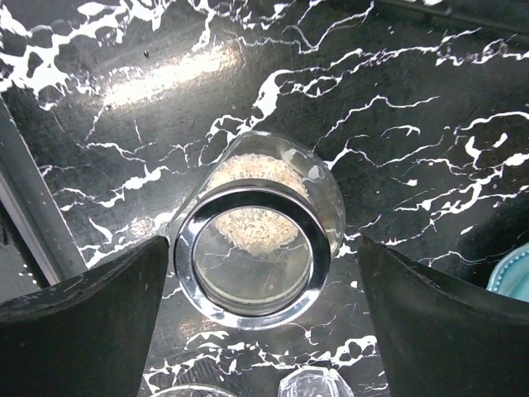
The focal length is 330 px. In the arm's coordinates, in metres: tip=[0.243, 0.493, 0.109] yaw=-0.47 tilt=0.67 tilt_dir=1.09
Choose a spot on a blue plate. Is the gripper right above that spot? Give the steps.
Blue plate: at (509, 277)
Where the gripper would land: (264, 203)
Error right in the image ≈ 0.178 m
Error up in the image ≈ -0.054 m
Image right, in the arm's axes = (cos(yaw), sin(yaw)) = (cos(-0.47), sin(-0.47)) = (0.892, -0.453)
Image up, in the arm's axes = (-sin(yaw), cos(yaw)) = (0.453, 0.892)
Move = error right × image right + error up × image up = 0.178 × (0.892, -0.453) + (-0.054) × (0.453, 0.892) = (0.134, -0.129) m
Goal = tip + move = (0.243, 0.493) + (0.134, -0.129) = (0.377, 0.364) m
Length of the move = √(0.134² + (-0.129)²) = 0.186 m
Lined up (within 0.02 m)? 0.186 ≥ 0.02, so no
